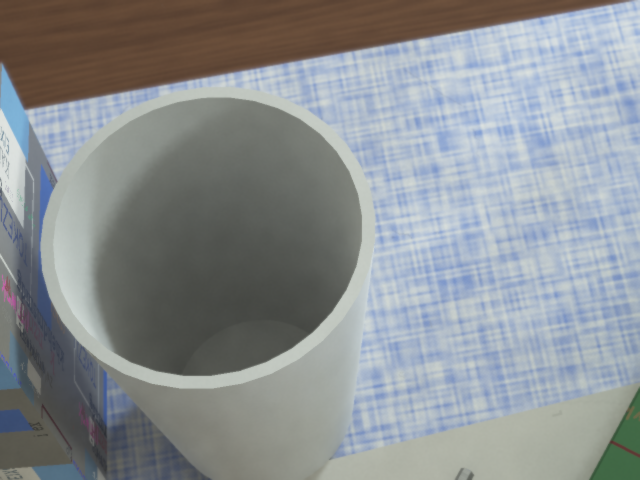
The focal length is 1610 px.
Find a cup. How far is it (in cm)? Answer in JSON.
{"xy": [220, 274], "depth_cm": 45.1}
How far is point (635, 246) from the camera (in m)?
0.483
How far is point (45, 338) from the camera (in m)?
0.398
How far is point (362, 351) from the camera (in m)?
0.475
